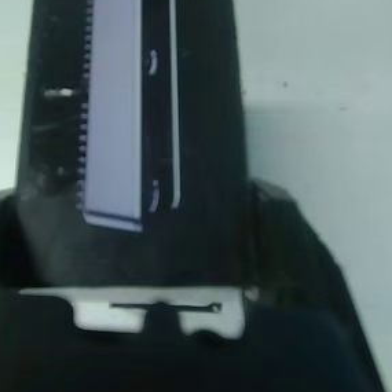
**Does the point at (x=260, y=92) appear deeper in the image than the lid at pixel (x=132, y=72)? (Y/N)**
Y

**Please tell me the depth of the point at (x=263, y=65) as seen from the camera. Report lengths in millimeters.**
226

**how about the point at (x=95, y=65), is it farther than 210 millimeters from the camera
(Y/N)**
N

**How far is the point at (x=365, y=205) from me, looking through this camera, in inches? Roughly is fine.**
8

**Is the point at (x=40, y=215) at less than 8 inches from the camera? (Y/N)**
Y

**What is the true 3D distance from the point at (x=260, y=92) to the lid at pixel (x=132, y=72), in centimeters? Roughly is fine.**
13

